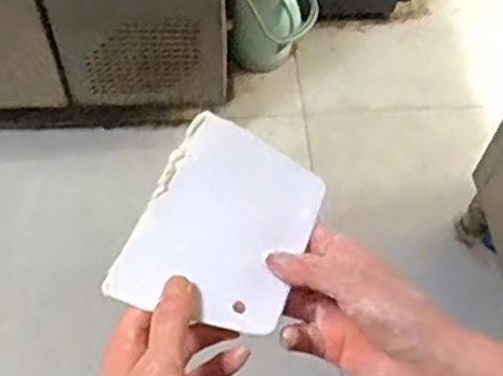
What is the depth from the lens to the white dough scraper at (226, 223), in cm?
42.4
